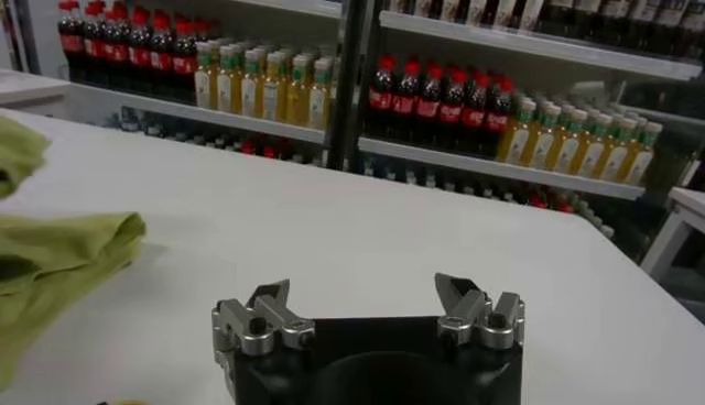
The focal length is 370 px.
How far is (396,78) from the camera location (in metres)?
1.081

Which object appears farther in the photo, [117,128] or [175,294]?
[117,128]

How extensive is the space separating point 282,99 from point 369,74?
28.0 centimetres

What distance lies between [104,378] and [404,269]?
0.954 ft

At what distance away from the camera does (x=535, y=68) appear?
1.283 metres

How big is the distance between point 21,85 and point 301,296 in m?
0.934

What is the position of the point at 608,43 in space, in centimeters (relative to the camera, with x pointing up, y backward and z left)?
(45.0, -99.7, -69.5)

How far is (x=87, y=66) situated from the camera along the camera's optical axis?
1137 mm

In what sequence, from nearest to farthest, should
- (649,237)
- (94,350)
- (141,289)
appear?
1. (94,350)
2. (141,289)
3. (649,237)

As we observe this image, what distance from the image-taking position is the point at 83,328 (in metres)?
0.282

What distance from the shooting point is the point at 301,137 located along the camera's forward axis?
3.725ft

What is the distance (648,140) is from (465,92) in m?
0.544

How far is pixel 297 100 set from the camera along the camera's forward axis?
111.9 cm

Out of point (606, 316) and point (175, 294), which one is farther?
point (606, 316)

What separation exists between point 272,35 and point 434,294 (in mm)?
1234

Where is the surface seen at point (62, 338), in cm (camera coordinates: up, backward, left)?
(-9.9, -27.1, 22.1)

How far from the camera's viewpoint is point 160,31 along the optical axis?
1.082 meters

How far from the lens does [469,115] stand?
1077mm

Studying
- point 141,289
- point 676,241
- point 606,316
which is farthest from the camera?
point 676,241

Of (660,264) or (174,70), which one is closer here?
(660,264)

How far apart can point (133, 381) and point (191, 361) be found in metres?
0.037

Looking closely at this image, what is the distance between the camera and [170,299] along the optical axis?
322 mm

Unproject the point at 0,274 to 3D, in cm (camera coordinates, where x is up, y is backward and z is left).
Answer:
(-5.6, -29.9, 29.3)
